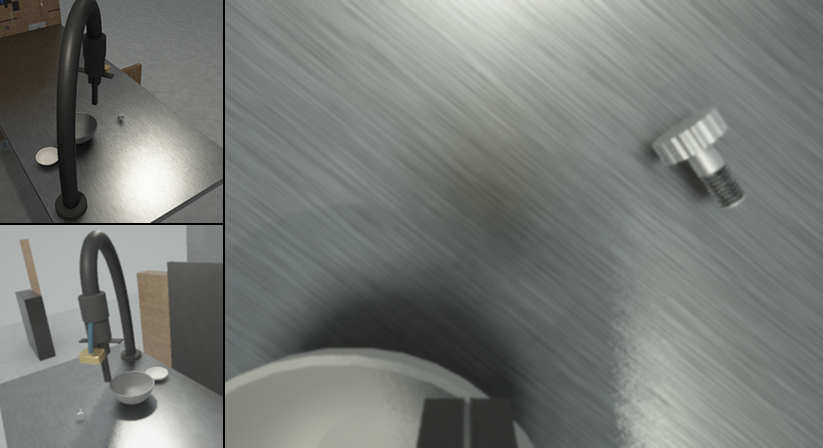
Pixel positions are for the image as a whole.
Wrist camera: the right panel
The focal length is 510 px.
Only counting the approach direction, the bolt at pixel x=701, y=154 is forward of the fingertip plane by 0.083 m.
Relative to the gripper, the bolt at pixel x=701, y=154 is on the right.
